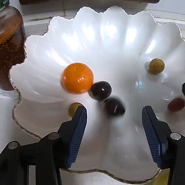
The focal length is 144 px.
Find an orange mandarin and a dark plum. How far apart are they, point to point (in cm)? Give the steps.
Orange mandarin: pixel (77, 77), depth ~ 18.5 cm
Dark plum: pixel (114, 106), depth ~ 17.1 cm
Gap across the image ~ 5.9 cm
Depth gap = 18.5 - 17.1 = 1.4 cm
Distance = sqrt(gap across the image**2 + depth gap**2) = sqrt(5.9**2 + 1.4**2) = 6.1 cm
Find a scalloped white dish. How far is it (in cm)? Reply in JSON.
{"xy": [115, 35], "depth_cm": 27.8}
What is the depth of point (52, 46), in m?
0.217
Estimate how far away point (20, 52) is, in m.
0.173
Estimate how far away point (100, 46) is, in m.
0.269
